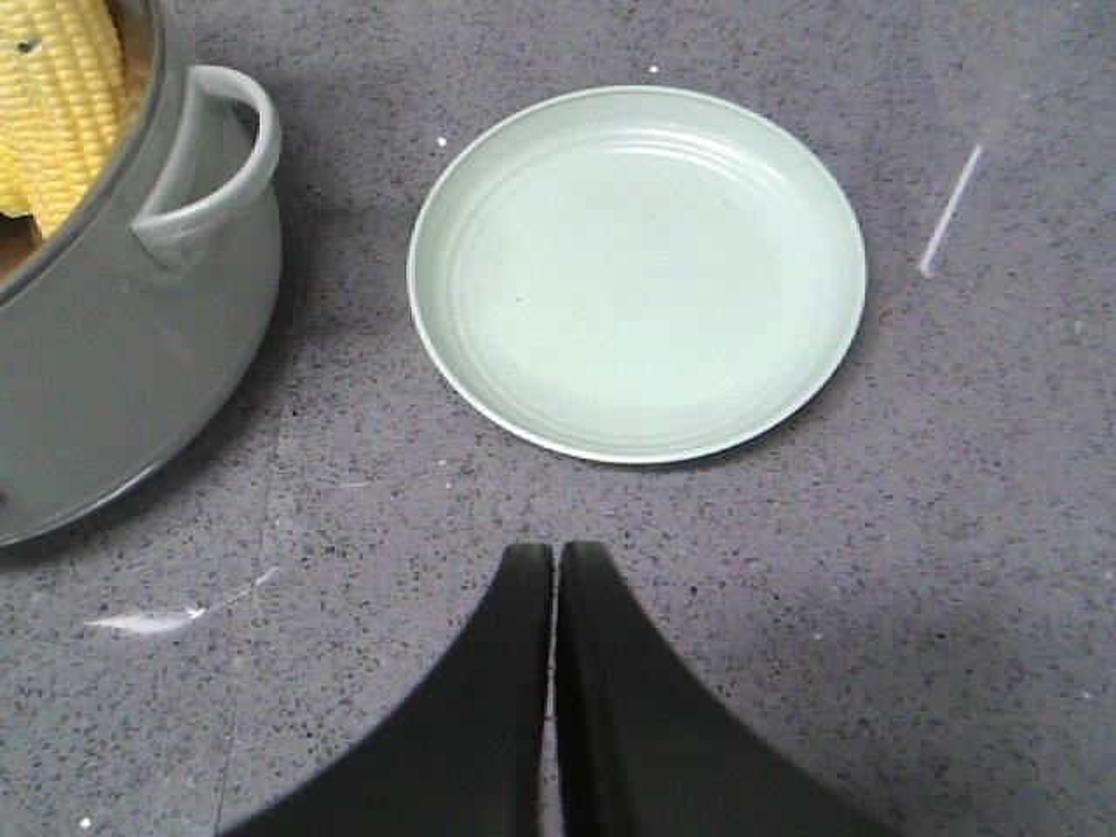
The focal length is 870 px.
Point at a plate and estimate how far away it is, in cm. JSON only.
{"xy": [637, 274], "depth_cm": 39.7}
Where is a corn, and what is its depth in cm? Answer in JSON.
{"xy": [60, 44], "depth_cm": 29.3}
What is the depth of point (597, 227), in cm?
40.8
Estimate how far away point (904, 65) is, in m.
0.459
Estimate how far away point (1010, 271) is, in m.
0.398
